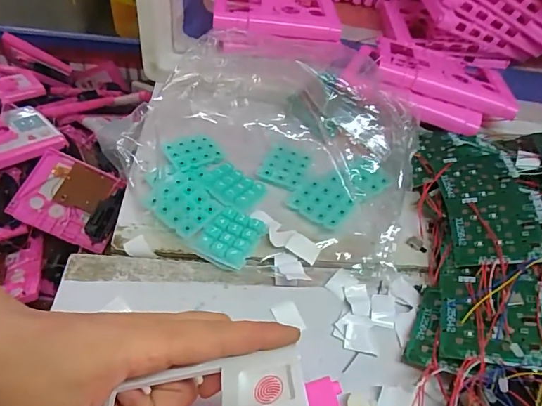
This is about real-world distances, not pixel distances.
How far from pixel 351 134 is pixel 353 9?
437mm

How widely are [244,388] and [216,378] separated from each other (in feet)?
0.079

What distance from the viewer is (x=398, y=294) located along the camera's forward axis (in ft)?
1.243

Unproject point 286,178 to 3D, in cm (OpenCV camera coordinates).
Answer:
(1.6, -2.5, 43.8)

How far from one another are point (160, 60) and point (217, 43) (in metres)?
0.094

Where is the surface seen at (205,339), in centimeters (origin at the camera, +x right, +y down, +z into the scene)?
(-3.2, 6.7, 20.8)

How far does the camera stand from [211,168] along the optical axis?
435mm

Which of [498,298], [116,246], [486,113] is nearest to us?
[498,298]

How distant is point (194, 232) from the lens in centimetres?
38.1

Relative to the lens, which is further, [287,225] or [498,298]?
[287,225]

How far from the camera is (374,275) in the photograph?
384 mm

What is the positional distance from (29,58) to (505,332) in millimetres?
1115

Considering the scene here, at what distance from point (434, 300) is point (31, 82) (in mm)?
892

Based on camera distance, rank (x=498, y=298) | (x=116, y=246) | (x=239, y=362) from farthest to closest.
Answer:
(x=116, y=246), (x=498, y=298), (x=239, y=362)

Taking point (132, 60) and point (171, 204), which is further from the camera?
point (132, 60)

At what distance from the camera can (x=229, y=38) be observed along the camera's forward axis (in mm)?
463

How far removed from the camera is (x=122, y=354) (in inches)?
7.63

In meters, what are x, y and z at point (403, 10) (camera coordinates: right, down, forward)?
(0.198, -0.288, 0.641)

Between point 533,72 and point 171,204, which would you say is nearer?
point 171,204

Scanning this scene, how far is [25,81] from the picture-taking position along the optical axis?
2.874 feet

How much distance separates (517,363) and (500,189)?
0.173 m

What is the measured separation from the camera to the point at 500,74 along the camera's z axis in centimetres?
61.7

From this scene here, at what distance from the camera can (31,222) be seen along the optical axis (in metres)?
0.677
